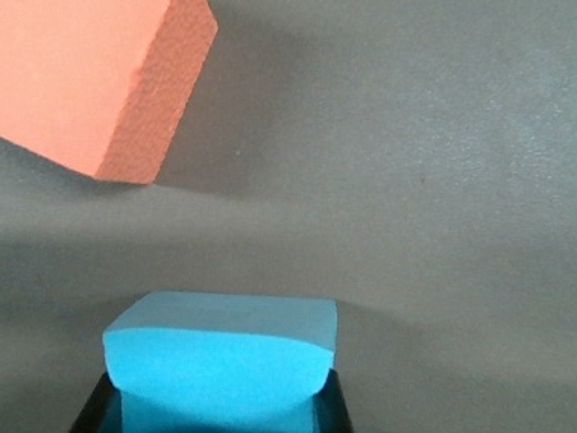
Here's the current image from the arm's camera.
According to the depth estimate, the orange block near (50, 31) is 143 mm from the camera.
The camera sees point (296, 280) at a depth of 203 mm.
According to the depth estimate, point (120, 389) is 144 mm from the camera.
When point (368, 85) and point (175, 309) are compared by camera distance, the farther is point (368, 85).
